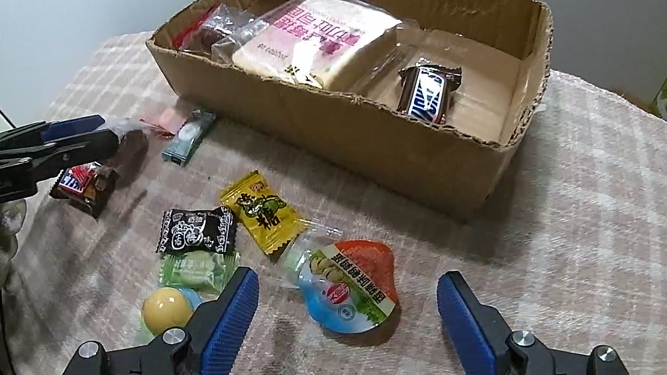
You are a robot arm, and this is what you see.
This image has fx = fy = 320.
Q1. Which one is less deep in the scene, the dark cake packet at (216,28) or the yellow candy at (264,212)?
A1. The nearer one is the yellow candy.

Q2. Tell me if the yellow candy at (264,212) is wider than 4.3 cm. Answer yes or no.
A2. no

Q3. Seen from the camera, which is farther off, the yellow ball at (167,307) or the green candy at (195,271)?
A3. The green candy lies farther out.

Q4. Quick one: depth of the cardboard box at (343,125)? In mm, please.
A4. The depth is 135 mm.

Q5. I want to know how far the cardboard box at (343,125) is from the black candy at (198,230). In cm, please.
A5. Around 10 cm, point to point.

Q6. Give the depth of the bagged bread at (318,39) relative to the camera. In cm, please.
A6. The camera is 18 cm from the bagged bread at (318,39).

